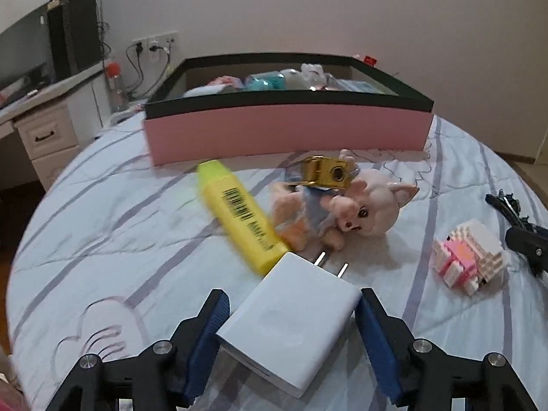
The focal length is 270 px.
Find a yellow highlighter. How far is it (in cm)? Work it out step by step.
Pixel: (226, 196)
Opposite edges: (223, 226), (255, 203)
Apparent size = sqrt((255 - 223)^2 + (226 - 203)^2) = 39 px
True size: about 2.4 cm
Depth = focal length * true size / apparent size = 270 * 2.4 / 39 = 16.6 cm
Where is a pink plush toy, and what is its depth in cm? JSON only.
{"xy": [367, 208], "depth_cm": 13.9}
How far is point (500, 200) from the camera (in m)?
0.189
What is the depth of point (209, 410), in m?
0.085
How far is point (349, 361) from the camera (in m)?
0.104
